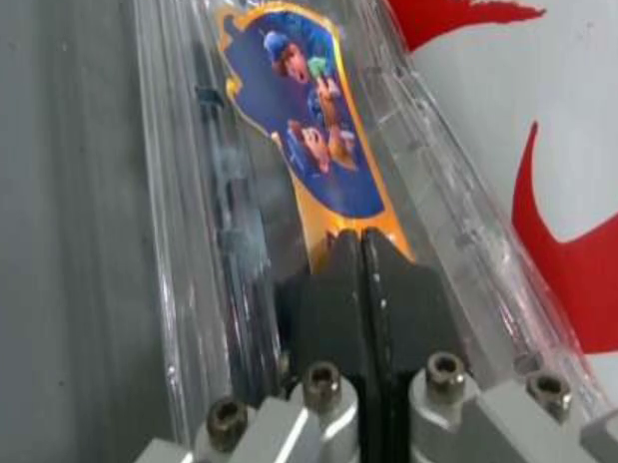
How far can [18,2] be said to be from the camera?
0.436 ft

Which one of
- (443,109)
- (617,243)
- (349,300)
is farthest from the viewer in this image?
(443,109)

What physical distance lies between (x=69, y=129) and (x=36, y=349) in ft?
0.16

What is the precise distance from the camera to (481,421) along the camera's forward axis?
0.08 m

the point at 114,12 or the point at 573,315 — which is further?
the point at 573,315

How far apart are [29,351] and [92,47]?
77mm

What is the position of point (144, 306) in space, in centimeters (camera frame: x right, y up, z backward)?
(-3.9, -1.3, -11.6)

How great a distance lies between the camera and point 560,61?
258mm

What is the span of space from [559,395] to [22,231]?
112mm

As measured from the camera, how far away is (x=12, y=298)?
97 mm

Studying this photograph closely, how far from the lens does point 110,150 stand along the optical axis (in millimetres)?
131

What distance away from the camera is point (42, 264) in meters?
0.10

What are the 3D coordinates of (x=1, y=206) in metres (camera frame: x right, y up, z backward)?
(-0.065, 0.004, -0.104)

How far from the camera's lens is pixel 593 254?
9.63 inches

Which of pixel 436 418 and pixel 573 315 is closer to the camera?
pixel 436 418

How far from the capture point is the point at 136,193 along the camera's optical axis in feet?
0.43

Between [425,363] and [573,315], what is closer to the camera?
[425,363]

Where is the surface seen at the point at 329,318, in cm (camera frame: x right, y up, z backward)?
(0.5, -1.5, -11.4)

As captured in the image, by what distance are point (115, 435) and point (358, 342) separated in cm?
5.2

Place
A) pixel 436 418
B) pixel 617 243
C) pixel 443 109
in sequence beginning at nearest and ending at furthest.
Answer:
pixel 436 418 → pixel 617 243 → pixel 443 109

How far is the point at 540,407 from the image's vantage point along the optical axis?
0.08m

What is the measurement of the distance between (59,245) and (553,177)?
0.798 feet

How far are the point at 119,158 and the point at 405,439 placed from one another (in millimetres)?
91
